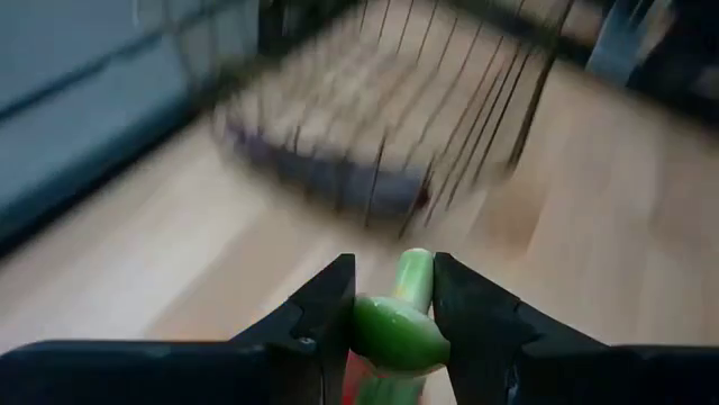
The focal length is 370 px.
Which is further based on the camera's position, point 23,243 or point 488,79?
point 488,79

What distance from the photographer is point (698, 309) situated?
0.926ft

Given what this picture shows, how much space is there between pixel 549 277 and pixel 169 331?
26.7cm

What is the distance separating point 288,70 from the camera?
364 mm

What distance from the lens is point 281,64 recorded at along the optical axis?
36.6cm

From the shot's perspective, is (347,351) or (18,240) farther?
(18,240)

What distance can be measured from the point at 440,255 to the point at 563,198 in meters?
0.28

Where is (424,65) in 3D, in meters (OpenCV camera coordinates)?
(0.069, -0.157, 0.406)

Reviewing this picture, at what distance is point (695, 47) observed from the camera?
15.37 inches

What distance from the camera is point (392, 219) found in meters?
0.27

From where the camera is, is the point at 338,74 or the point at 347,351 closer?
the point at 347,351

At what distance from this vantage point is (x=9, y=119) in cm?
27.4

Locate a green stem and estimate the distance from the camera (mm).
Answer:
[396,326], 84 mm

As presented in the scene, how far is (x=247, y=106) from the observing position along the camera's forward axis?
327mm

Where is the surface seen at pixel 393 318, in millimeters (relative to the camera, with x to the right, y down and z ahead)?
(7, 26, 85)

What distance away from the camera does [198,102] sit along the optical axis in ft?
1.00

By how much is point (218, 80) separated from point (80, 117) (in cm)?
10.9

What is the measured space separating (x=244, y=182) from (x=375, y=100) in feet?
0.52
